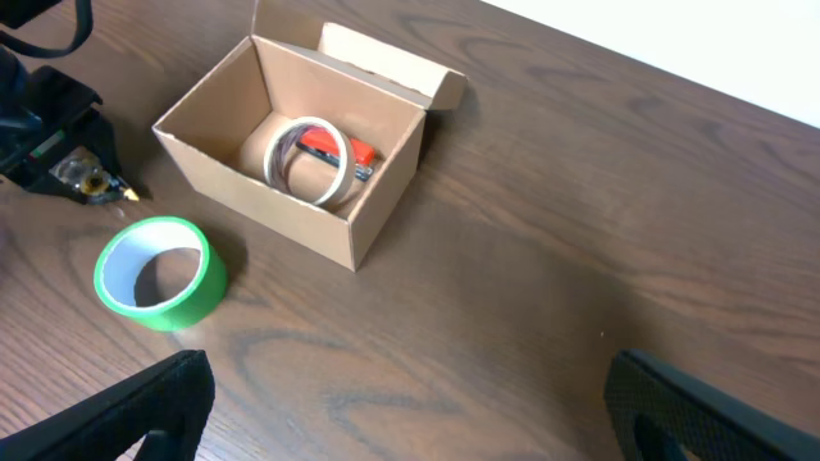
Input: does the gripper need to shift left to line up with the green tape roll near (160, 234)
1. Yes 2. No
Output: 1. Yes
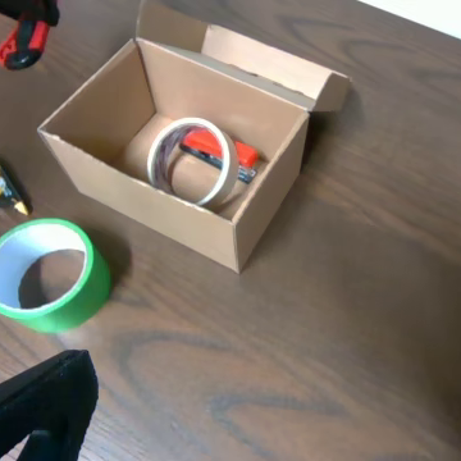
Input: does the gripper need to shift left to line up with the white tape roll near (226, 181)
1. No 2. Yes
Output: 2. Yes
